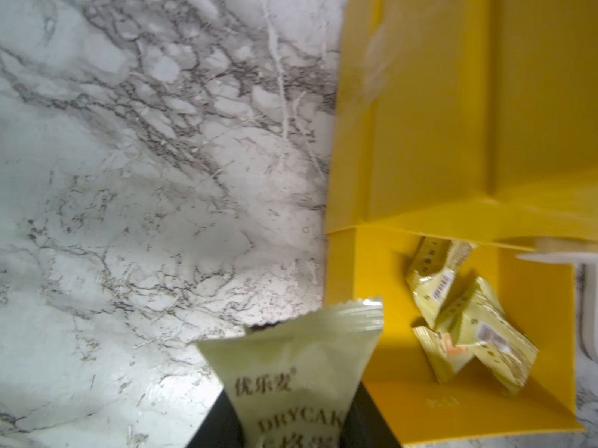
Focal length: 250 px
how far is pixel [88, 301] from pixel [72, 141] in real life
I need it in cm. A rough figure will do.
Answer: Approximately 11 centimeters.
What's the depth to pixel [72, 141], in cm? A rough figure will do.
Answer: Approximately 18 centimeters.
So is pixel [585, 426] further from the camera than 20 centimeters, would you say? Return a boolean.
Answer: True
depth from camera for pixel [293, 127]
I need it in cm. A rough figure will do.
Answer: Approximately 22 centimeters.
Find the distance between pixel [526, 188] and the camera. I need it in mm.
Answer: Approximately 68 millimeters.
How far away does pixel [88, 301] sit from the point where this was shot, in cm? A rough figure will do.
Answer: Approximately 17 centimeters.
